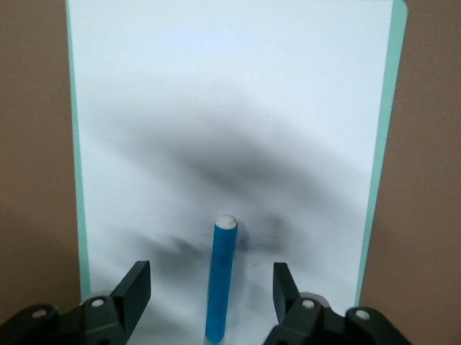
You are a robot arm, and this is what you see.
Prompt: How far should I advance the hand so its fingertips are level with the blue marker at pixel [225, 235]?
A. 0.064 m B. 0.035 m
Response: B

